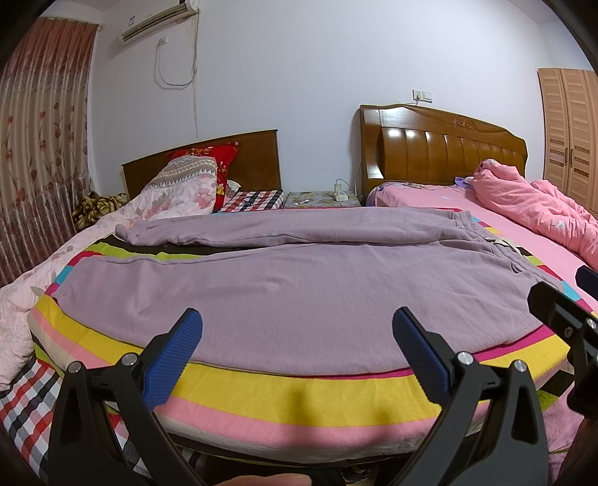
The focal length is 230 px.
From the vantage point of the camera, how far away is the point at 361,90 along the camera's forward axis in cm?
136.8

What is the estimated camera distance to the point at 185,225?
52.6cm

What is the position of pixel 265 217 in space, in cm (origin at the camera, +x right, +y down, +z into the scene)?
(-7.2, -6.6, 53.1)

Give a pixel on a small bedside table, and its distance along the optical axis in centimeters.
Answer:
[318, 197], 154.2 centimeters

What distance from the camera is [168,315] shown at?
9.64 inches

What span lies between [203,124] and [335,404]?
189.1 centimetres

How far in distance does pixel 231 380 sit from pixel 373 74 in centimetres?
189.7

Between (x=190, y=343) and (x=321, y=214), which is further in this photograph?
(x=321, y=214)

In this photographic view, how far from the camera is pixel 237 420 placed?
13.8cm

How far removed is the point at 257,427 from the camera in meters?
0.133

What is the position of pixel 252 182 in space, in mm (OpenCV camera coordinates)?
(-334, -475, 1678)

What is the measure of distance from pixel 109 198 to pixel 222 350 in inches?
82.70

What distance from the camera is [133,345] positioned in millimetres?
205

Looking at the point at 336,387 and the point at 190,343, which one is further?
the point at 336,387

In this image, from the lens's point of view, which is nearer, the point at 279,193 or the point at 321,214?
the point at 321,214

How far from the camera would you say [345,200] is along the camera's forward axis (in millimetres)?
1432

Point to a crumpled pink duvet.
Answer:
[538,209]

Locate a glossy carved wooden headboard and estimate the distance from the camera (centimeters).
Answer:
(444, 149), 134.5 centimeters

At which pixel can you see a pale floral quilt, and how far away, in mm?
(175, 194), 1202 mm

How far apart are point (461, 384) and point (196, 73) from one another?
2.077m

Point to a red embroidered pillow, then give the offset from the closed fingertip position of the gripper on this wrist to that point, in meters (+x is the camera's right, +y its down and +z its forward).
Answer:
[221,160], offset (-0.510, -0.609, 1.299)

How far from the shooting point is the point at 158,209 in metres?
1.202
